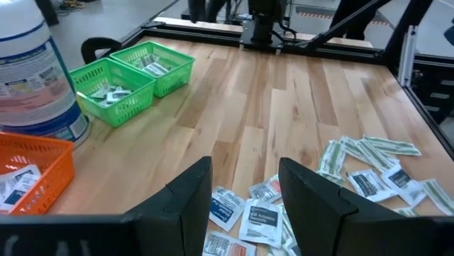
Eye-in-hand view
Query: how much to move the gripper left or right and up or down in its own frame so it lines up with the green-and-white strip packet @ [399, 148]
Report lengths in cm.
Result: Move 29.5 centimeters right and 11.3 centimeters down.
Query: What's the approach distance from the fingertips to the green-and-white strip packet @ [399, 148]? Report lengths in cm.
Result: Around 27.7 centimeters forward.
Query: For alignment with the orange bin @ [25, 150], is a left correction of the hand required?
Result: Yes
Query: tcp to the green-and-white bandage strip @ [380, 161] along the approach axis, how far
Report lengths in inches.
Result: 9.6 inches from the fingertips.
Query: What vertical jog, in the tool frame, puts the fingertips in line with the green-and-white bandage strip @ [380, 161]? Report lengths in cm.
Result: You'd move 12.2 centimeters down.
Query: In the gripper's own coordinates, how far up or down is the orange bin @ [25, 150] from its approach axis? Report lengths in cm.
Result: Shift 8.1 centimeters down.
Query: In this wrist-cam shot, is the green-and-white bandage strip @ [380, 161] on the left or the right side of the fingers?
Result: I'd say right.
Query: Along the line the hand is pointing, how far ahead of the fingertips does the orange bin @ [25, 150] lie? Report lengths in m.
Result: Looks like 0.196 meters.
